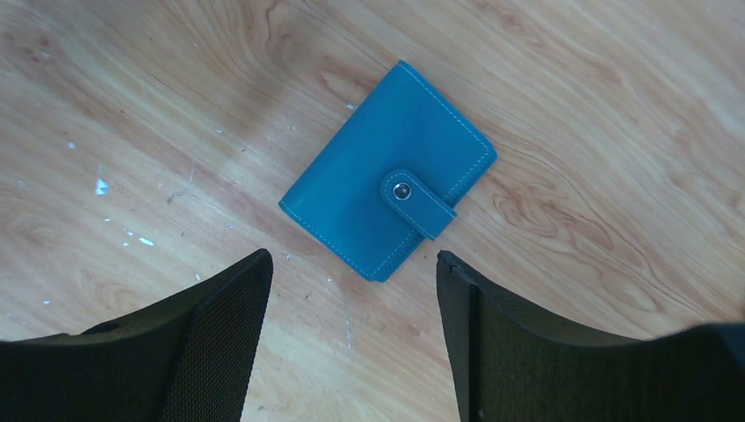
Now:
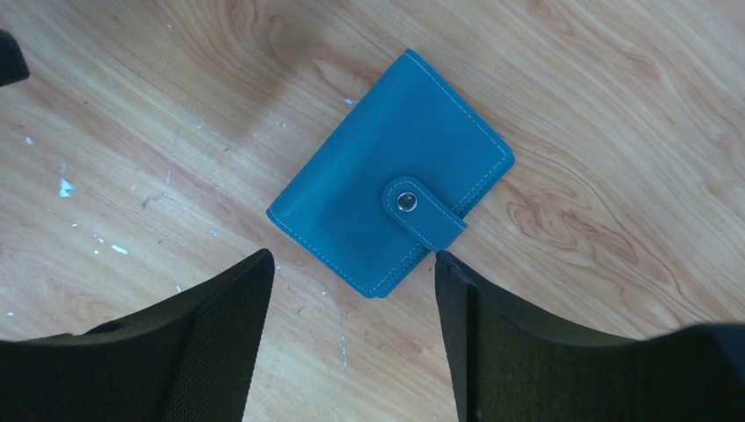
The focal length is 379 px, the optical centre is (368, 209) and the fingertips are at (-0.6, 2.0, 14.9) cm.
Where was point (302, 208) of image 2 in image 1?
[310, 200]
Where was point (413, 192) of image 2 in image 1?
[407, 183]
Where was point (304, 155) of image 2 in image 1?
[311, 154]
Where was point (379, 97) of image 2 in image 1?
[377, 102]
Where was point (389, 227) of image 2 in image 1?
[387, 215]
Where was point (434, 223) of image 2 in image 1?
[427, 211]
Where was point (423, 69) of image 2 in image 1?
[414, 77]
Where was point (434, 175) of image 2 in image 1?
[426, 168]
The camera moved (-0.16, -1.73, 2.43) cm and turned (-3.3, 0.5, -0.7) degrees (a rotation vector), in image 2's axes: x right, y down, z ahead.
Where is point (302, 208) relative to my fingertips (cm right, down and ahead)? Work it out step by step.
In image 1: (310, 200)
Lens distortion: small
Corrected for the turn = (310, 200) rotated by (3.3, -0.5, 0.7) degrees = (307, 177)
Shift in y = 177 - 208 = -31 px
Pixels from centre = 177 - 209 = -32 px
Depth = (focal length * move down - pixels from centre * move ahead) / shift = (379 * (-1.73) - (-32) * 2.43) / (-31) = (-655.67 - (-77.76)) / (-31) = -577.91 / (-31) = 18.6 cm
Right of the camera = (x - centre x) * depth / focal length = (302 - 368) * 18.6 / 379 = -3.2 cm
Down from the camera = (y - centre y) * depth / focal length = (208 - 209) * 18.6 / 379 = 0.0 cm
Offset = (right, down, depth) - fingertips = (-3.2, 0.0, 18.6) - (-0.6, 2.0, 14.9) = (-2.6, -2.0, 3.7) cm
Would the fingertips close on that exact spot? no
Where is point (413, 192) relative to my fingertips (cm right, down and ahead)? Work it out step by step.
In image 1: (407, 183)
Lens distortion: small
Corrected for the turn = (407, 183) rotated by (3.3, -0.5, 0.7) degrees = (404, 161)
Shift in y = 161 - 192 = -31 px
Pixels from centre = 161 - 209 = -48 px
Depth = (focal length * move down - pixels from centre * move ahead) / shift = (379 * (-1.73) - (-48) * 2.43) / (-31) = (-655.67 - (-116.64)) / (-31) = -539.03 / (-31) = 17.4 cm
Right of the camera = (x - centre x) * depth / focal length = (413 - 368) * 17.4 / 379 = 2.1 cm
Down from the camera = (y - centre y) * depth / focal length = (192 - 209) * 17.4 / 379 = -0.8 cm
Offset = (right, down, depth) - fingertips = (2.1, -0.8, 17.4) - (-0.6, 2.0, 14.9) = (2.7, -2.8, 2.5) cm
Would the fingertips close on that exact spot? no
